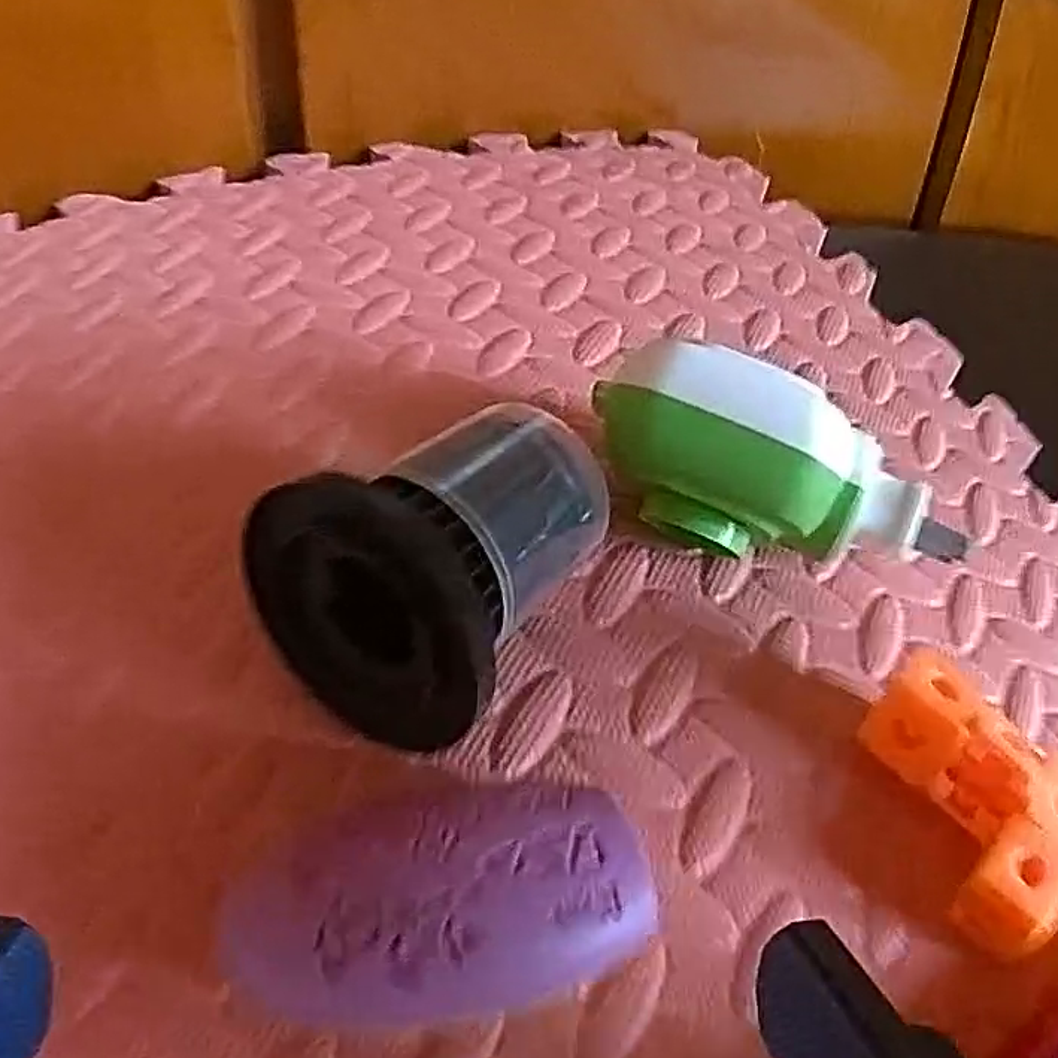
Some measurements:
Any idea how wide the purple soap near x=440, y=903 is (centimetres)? The width across the purple soap near x=440, y=903 works out to 4.1 cm.
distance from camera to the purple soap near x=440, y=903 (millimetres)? The purple soap near x=440, y=903 is at a depth of 140 mm.
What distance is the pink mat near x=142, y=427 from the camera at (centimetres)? The pink mat near x=142, y=427 is at a depth of 24.7 cm.
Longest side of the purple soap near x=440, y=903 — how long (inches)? Along its longest axis, the purple soap near x=440, y=903 measures 2.8 in.
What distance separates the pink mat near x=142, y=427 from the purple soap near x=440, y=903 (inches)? The Euclidean distance from the pink mat near x=142, y=427 to the purple soap near x=440, y=903 measures 6.6 in.
